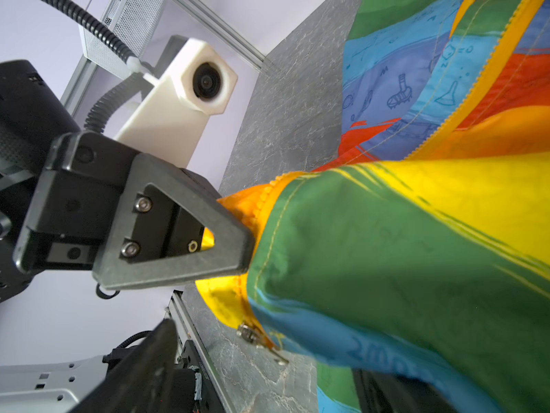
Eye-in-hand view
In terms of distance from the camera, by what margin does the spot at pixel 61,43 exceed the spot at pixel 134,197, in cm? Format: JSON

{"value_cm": 37.0}

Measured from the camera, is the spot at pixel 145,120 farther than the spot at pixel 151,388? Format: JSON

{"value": true}

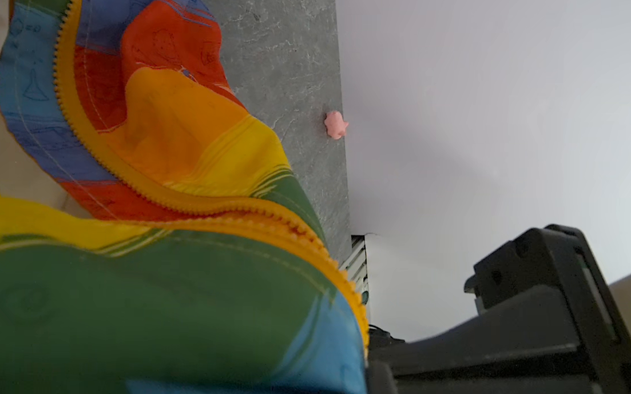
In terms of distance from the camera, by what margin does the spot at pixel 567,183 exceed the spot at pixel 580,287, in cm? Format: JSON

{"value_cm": 48.5}

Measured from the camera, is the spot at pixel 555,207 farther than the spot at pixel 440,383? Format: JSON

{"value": true}

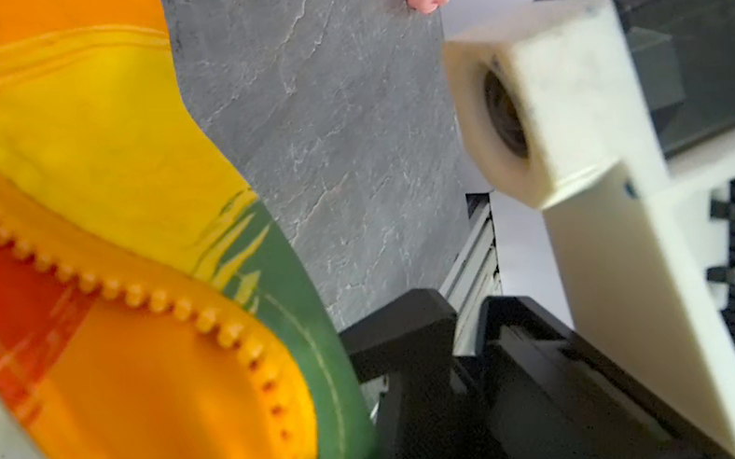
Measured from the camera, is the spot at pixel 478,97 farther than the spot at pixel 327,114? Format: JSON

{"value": false}

